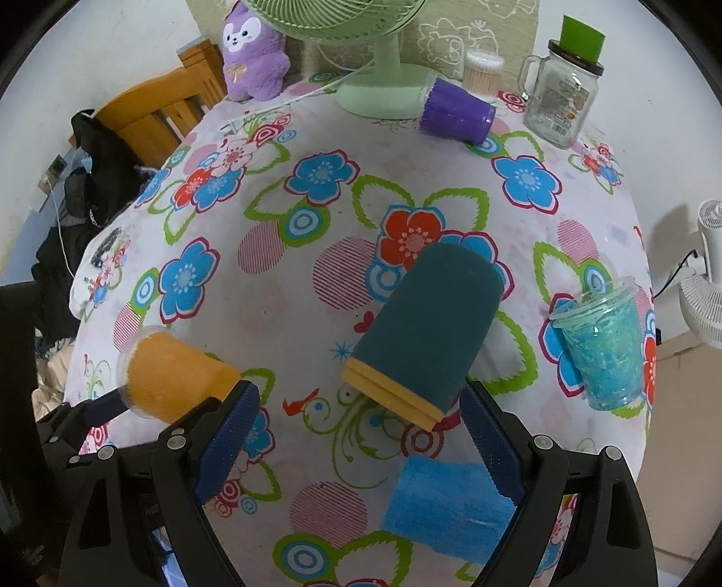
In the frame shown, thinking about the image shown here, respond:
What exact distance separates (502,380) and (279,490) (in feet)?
0.61

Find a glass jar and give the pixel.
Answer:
[560,99]

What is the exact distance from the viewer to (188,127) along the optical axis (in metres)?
0.51

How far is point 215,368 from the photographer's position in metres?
0.16

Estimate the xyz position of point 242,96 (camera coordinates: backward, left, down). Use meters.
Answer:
(-0.357, 0.208, -0.380)

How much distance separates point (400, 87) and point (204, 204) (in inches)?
11.70

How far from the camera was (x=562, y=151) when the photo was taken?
0.807 feet

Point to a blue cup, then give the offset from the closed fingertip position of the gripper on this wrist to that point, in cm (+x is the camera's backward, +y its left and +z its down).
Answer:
[451, 510], offset (2.2, -4.6, 6.5)

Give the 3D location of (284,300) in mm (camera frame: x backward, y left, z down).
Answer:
(-223, 60, -7)

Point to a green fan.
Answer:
(374, 86)

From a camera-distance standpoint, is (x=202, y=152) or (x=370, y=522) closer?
(x=370, y=522)

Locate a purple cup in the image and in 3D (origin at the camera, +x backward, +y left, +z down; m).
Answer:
(456, 110), at (-0.215, -0.098, -0.200)

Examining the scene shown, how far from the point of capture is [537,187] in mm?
230

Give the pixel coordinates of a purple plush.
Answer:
(253, 59)

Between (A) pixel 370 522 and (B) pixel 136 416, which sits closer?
(A) pixel 370 522

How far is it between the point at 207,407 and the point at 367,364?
9.5cm

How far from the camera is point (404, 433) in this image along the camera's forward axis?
0.18 meters

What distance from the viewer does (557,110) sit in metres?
0.20

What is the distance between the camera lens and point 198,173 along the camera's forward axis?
308 mm

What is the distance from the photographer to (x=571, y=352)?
158 millimetres

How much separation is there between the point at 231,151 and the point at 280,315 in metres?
0.26
